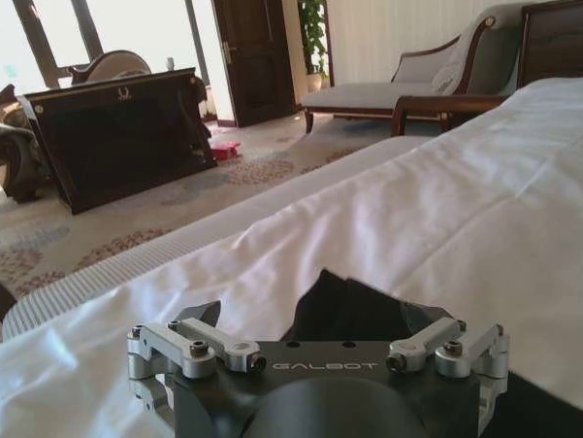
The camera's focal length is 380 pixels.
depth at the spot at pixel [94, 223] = 2.4 m
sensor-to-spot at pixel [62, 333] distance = 0.4 m
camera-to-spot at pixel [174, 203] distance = 2.6 m
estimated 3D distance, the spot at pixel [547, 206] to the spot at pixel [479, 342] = 0.4 m
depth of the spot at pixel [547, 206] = 0.5 m
